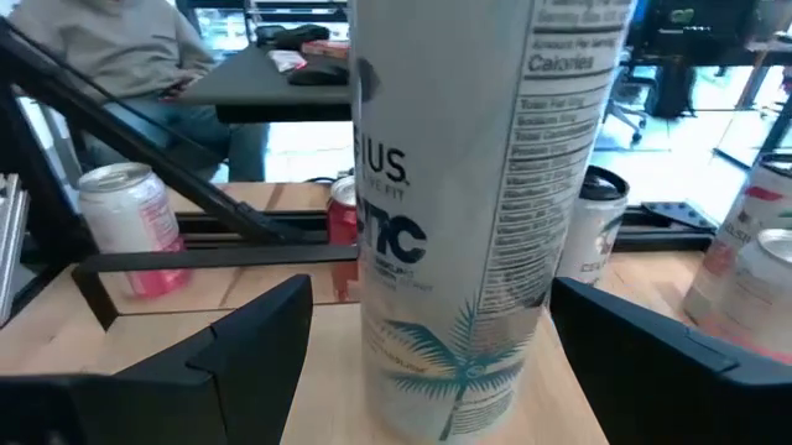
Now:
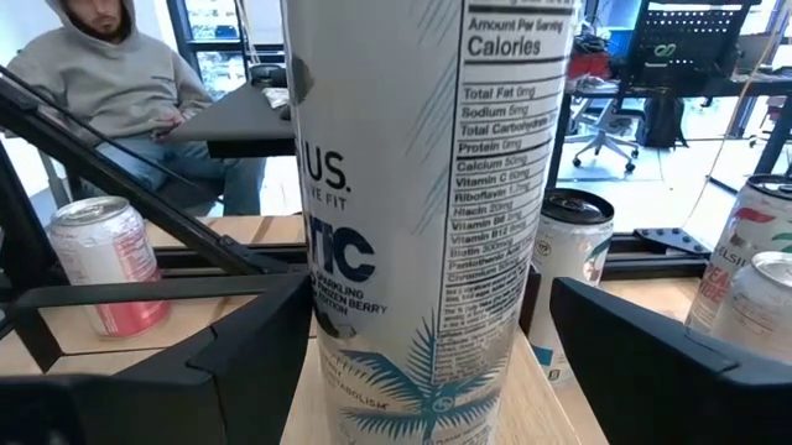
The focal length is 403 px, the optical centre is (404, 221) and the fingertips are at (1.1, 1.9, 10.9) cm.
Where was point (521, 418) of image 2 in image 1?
[542, 383]
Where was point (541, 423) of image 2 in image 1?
[560, 388]
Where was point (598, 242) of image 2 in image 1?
[611, 218]
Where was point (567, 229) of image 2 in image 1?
[581, 204]
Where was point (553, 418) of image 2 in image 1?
[571, 383]
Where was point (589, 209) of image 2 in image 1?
[605, 185]
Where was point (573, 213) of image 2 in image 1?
[589, 188]
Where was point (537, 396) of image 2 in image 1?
[557, 364]
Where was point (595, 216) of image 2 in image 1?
[610, 192]
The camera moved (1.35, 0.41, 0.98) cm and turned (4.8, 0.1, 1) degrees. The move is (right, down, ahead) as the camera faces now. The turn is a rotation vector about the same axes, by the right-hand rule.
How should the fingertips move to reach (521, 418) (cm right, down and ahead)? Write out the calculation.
In image 1: (542, 383)
Lens distortion: small
Corrected for the turn = (542, 383) rotated by (-4.8, -0.1, -1) degrees = (550, 421)
Shift in x = 550 − 521 = 29 px
Pixels from centre = 550 − 404 = 146 px
Depth = (focal length × move right − pixels from centre × move ahead) ÷ shift = (403 × 1.35 − 146 × 0.98) ÷ 29 = (544.05 − 143.08) ÷ 29 = 400.97 ÷ 29 = 13.8 cm
Right of the camera = (x − centre x) × depth ÷ focal length = (521 − 404) × 13.8 ÷ 403 = 4.0 cm
Down from the camera = (y − centre y) × depth ÷ focal length = (418 − 221) × 13.8 ÷ 403 = 6.7 cm
From the fingertips = (right, down, depth) − fingertips = (4.0, 6.7, 13.8) − (1.1, 1.9, 10.9) = (2.9, 4.8, 2.9) cm
Would closing now pinch that exact spot? no
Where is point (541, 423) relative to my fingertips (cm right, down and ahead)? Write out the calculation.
In image 1: (560, 388)
Lens distortion: small
Corrected for the turn = (560, 388) rotated by (-4.8, -0.1, -1) degrees = (569, 426)
Shift in x = 569 − 541 = 28 px
Pixels from centre = 569 − 404 = 165 px
Depth = (focal length × move right − pixels from centre × move ahead) ÷ shift = (403 × 1.35 − 165 × 0.98) ÷ 28 = (544.05 − 161.7) ÷ 28 = 382.35 ÷ 28 = 13.7 cm
Right of the camera = (x − centre x) × depth ÷ focal length = (541 − 404) × 13.7 ÷ 403 = 4.7 cm
Down from the camera = (y − centre y) × depth ÷ focal length = (423 − 221) × 13.7 ÷ 403 = 6.9 cm
From the fingertips = (right, down, depth) − fingertips = (4.7, 6.9, 13.7) − (1.1, 1.9, 10.9) = (3.6, 5.0, 2.8) cm
Would closing now pinch that exact spot? no
